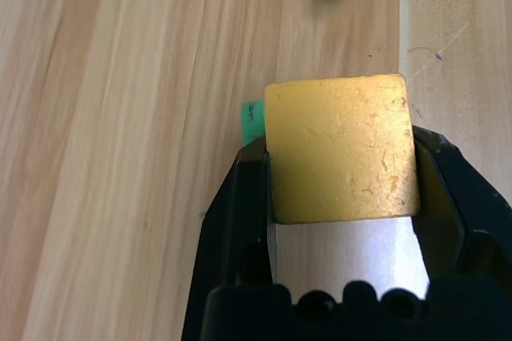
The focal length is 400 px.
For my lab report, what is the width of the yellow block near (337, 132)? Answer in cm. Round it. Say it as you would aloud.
four centimetres
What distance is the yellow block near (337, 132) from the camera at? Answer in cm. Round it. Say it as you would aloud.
eleven centimetres
